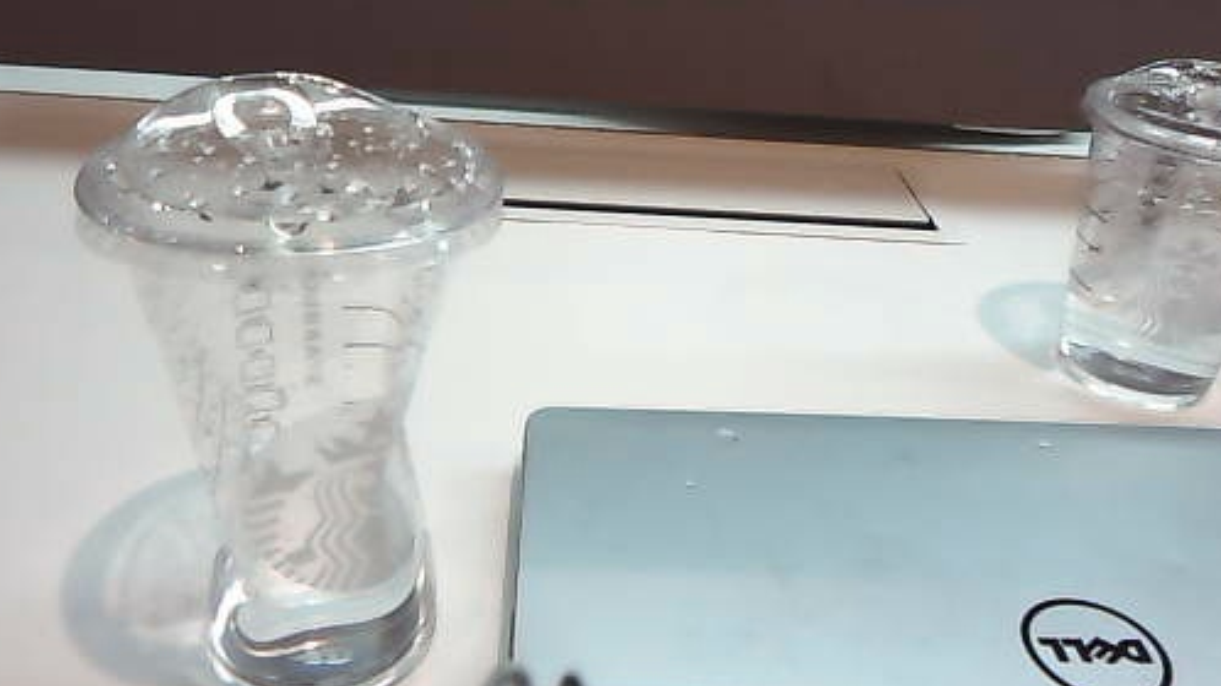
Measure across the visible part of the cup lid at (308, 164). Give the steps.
True size ≈ 9.1 cm
Endpoints: (87, 164), (494, 164)
Size in the image = 494 − 87 = 407 px
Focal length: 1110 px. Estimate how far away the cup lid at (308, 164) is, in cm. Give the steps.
Depth = focal length × true size ÷ size in the image = 1110 × 9.1 ÷ 407 = 24.8 cm
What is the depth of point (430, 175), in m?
0.265
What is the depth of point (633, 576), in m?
0.327
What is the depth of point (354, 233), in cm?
23.3
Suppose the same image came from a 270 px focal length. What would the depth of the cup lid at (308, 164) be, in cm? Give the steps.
Depth = focal length × true size ÷ size in the image = 270 × 9.1 ÷ 407 = 6.0 cm
